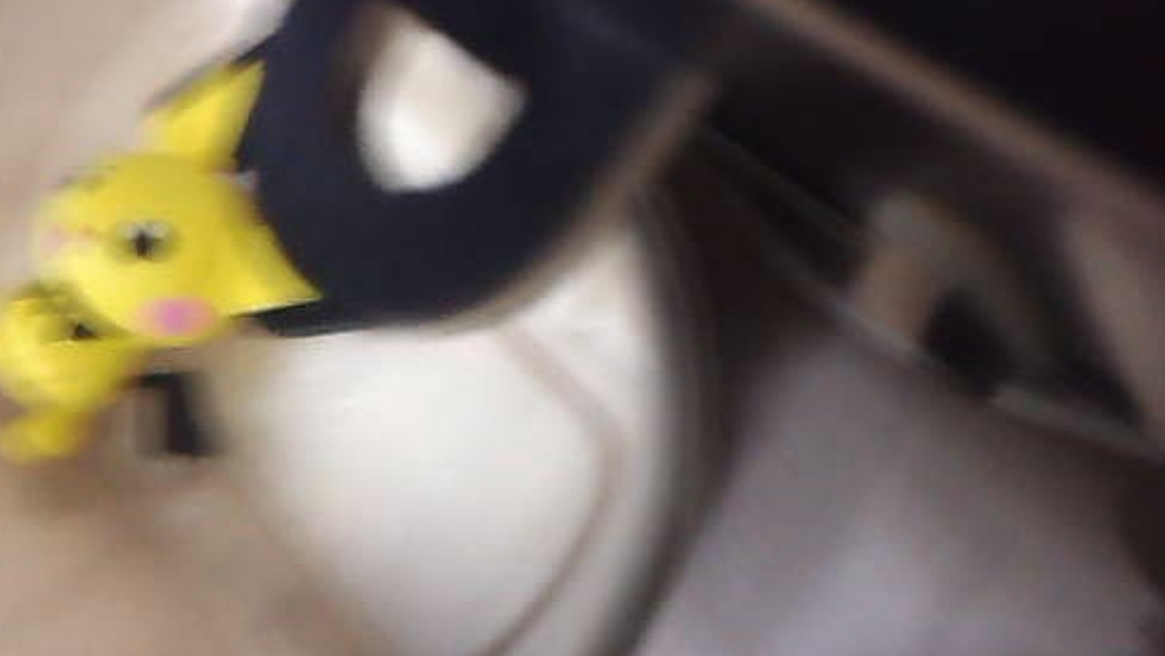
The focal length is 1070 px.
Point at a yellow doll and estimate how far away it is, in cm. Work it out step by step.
Location: (152, 247)
Edge pixels: (73, 181), (179, 347)
Size in the image = √((179 - 73)² + (347 - 181)²) = 197 px
Physical size ≈ 3.0 cm
Distance = focal length × physical size / size in the image = 1070 × 3.0 / 197 = 16.3 cm
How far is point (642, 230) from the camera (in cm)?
15.2
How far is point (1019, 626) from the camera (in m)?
0.123
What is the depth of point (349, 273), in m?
0.078
